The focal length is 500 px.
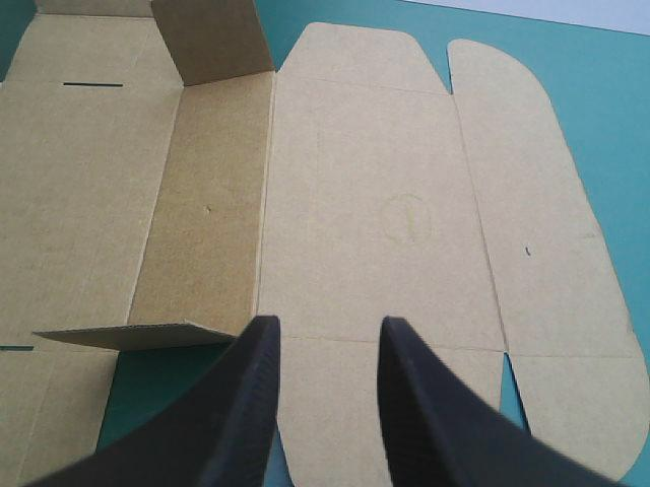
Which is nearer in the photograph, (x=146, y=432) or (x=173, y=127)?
(x=146, y=432)

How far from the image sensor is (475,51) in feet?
1.868

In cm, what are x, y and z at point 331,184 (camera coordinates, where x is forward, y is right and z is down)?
(45.1, 0.7, -3.2)

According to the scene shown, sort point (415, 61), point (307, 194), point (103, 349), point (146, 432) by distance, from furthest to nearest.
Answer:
point (415, 61) > point (307, 194) > point (103, 349) > point (146, 432)

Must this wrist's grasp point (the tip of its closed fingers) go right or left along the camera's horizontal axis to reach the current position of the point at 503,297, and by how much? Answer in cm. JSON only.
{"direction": "right", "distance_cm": 13.8}

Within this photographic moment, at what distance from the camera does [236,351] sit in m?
0.098

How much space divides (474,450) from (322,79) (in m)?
0.498

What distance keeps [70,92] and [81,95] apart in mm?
13

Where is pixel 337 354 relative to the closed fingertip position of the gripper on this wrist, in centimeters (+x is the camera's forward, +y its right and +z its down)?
(23.5, 0.8, 6.4)

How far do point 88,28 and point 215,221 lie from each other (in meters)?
0.331

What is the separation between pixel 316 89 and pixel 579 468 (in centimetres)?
49.0

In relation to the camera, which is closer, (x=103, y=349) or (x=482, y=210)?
(x=103, y=349)

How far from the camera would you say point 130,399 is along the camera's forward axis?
0.344 meters

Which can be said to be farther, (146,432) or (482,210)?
(482,210)

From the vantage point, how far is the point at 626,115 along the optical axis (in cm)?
51.7

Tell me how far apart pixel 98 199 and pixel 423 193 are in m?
0.286

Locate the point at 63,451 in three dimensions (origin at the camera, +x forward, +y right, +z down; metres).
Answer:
(0.323, -0.166, 0.149)

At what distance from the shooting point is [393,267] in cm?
40.3

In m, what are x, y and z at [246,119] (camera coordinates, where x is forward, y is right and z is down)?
(0.479, -0.074, -0.096)

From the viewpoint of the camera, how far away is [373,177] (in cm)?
45.8

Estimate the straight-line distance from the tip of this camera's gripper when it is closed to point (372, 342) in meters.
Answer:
0.251

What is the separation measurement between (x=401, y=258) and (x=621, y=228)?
19.5cm

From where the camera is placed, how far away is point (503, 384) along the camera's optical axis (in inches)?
13.94

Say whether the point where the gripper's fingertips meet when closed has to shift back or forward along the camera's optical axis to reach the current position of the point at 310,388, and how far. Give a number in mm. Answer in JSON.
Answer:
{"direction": "forward", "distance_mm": 220}

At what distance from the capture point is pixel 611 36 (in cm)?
59.3

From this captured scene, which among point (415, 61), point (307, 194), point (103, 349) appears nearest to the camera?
point (103, 349)

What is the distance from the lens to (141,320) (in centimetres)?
37.4
